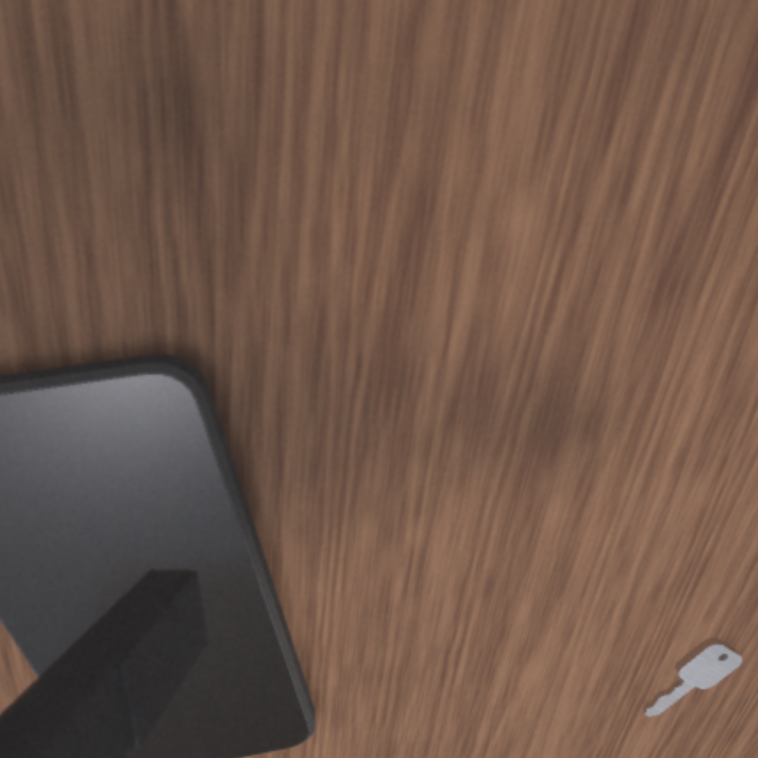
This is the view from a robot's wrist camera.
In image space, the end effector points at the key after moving down.
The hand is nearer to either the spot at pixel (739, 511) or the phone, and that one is the phone.
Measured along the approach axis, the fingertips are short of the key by 5 in.
